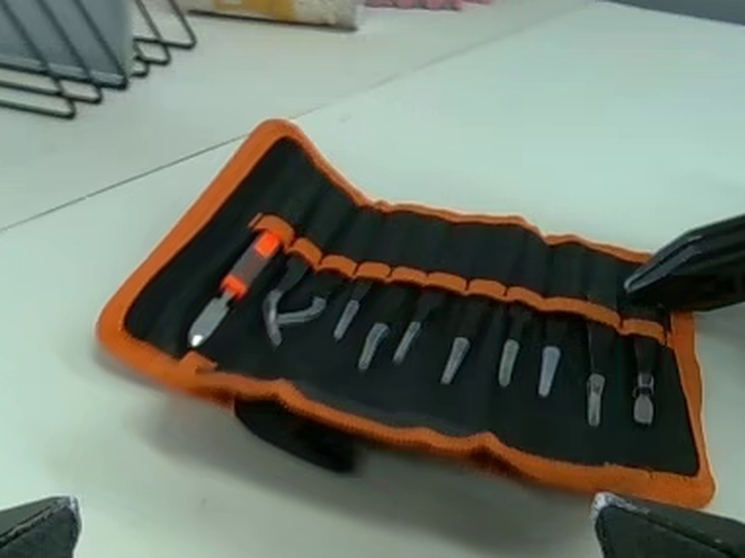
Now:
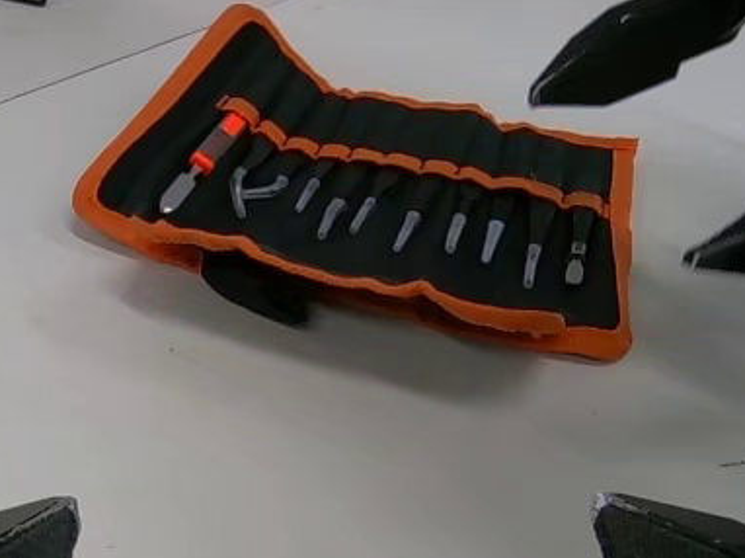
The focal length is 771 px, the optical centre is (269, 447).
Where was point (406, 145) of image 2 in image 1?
[449, 263]
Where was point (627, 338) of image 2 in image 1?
[709, 485]
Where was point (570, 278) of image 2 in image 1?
[639, 415]
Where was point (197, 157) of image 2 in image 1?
[230, 280]
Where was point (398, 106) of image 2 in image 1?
[438, 219]
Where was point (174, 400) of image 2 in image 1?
out of view
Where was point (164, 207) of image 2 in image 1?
[195, 336]
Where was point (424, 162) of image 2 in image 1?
[469, 282]
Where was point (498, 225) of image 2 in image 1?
[553, 352]
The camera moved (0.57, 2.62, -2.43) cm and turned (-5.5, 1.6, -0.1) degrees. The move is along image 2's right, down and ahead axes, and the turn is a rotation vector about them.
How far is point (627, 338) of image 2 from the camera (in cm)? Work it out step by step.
Match in image 1: (709, 485)
Lens distortion: small
Without the rotation = (709, 485) rotated by (5.5, -1.6, 0.1) degrees = (681, 412)
Parallax in y = 412 - 338 = 74 px
Pixels from centre = 412 - 447 = -35 px
Depth = (focal length · move down - pixels from centre · move ahead) / parallax = (771 · 2.62 - (-35) · (-2.43)) / 74 = (2020.02 - 85.05) / 74 = 1934.97 / 74 = 26.1 cm
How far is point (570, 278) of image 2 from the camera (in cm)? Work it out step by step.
Match in image 1: (639, 415)
Lens distortion: small
Without the rotation = (639, 415) rotated by (5.5, -1.6, 0.1) degrees = (616, 342)
Parallax in y = 342 - 278 = 64 px
Pixels from centre = 342 - 447 = -105 px
Depth = (focal length · move down - pixels from centre · move ahead) / parallax = (771 · 2.62 - (-105) · (-2.43)) / 64 = (2020.02 - 255.15) / 64 = 1764.87 / 64 = 27.6 cm
